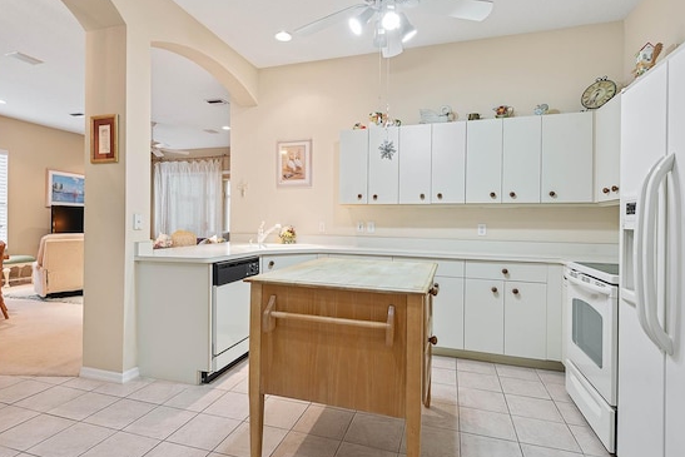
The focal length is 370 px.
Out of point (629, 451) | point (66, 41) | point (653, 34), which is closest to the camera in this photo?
point (629, 451)

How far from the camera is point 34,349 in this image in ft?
10.5

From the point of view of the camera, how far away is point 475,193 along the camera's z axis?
3.34 m

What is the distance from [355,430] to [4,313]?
14.4ft

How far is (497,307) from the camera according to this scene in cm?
309

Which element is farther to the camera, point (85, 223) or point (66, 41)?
point (66, 41)

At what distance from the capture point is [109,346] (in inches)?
104

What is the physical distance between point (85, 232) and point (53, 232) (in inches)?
204

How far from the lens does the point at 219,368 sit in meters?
2.71

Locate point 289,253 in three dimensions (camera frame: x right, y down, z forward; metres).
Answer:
(-0.48, 0.22, 3.36)

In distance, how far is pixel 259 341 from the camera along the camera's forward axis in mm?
1654

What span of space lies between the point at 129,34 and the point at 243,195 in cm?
208

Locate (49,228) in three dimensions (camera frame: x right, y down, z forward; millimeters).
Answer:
(-5641, -2, 6938)

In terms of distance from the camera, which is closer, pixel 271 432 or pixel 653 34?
pixel 271 432

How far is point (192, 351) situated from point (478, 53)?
3.63 metres

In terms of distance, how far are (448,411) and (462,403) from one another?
16cm

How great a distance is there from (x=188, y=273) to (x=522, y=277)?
257 centimetres

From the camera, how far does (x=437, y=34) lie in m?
3.47

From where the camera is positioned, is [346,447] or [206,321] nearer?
[346,447]

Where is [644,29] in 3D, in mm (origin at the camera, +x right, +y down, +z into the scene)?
(2310, -1529, 2917)

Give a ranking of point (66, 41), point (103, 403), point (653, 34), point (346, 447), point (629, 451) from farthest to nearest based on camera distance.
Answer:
point (66, 41) → point (653, 34) → point (103, 403) → point (346, 447) → point (629, 451)

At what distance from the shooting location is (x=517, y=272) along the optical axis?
304 centimetres

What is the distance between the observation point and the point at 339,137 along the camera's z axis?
375 cm
